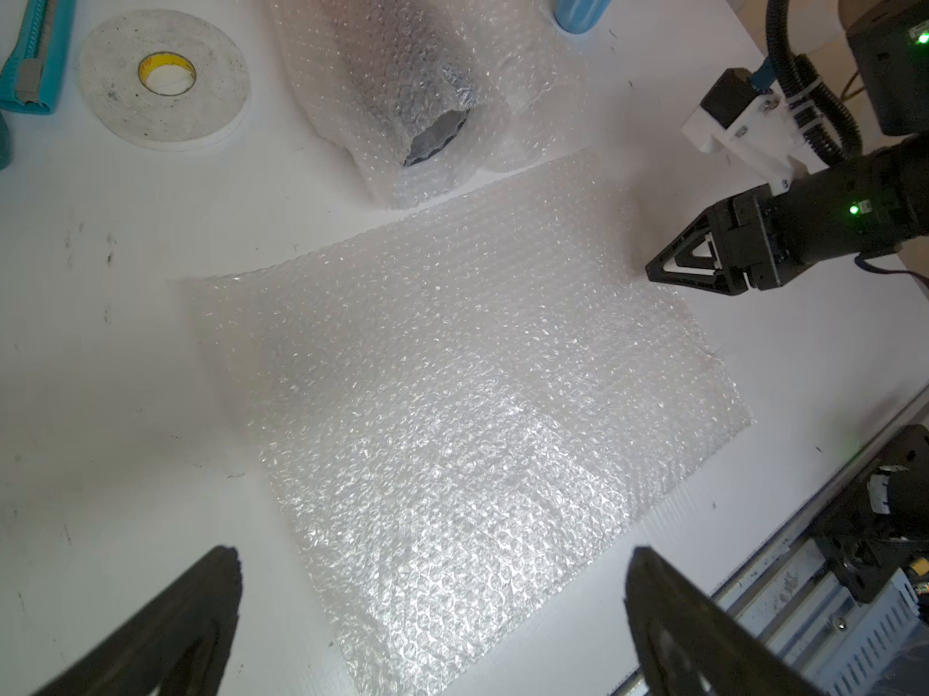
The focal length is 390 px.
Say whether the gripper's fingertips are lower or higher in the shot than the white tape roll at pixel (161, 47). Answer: lower
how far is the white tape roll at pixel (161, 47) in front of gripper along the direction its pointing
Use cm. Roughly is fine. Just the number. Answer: 33
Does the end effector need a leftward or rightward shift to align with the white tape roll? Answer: left
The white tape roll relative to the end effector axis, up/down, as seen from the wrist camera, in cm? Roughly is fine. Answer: up: 15
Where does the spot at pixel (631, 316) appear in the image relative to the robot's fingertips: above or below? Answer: above
